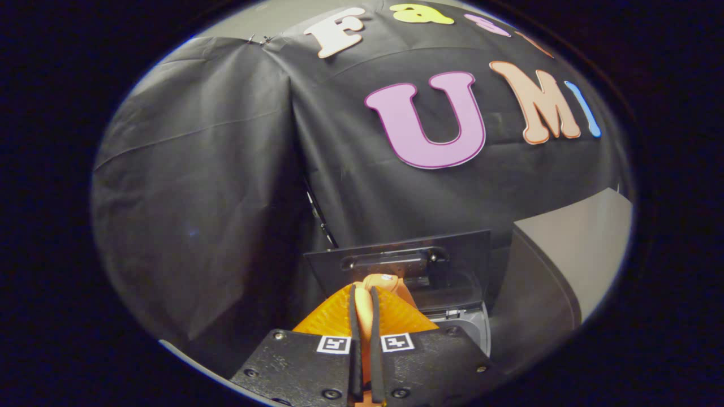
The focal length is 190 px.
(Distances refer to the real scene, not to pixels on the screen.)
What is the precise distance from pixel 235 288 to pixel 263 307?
93 mm

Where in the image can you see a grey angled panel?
(571, 249)

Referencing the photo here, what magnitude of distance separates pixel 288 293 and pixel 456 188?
543 mm

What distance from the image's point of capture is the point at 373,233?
59.0 centimetres

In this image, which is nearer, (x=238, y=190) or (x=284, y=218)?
(x=238, y=190)

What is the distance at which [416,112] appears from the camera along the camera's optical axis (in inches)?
16.30

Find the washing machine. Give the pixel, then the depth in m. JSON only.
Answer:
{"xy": [469, 325], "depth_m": 0.265}

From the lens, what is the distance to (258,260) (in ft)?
1.016

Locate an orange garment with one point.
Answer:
(367, 316)

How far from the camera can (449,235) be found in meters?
0.265

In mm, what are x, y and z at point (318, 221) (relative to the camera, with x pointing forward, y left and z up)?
(523, 142, -36)

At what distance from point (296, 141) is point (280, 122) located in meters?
0.075

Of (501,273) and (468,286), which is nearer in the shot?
(468,286)

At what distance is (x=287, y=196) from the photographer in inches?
16.00

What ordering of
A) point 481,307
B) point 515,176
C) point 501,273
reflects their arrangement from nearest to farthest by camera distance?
point 481,307 → point 515,176 → point 501,273

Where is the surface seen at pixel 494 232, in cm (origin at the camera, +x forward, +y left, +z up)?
(47.1, -39.0, -7.4)

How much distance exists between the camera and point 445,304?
314 millimetres

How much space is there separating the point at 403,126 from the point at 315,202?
1.119 feet

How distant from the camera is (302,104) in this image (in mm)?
440

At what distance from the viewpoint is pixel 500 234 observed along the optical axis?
465 millimetres
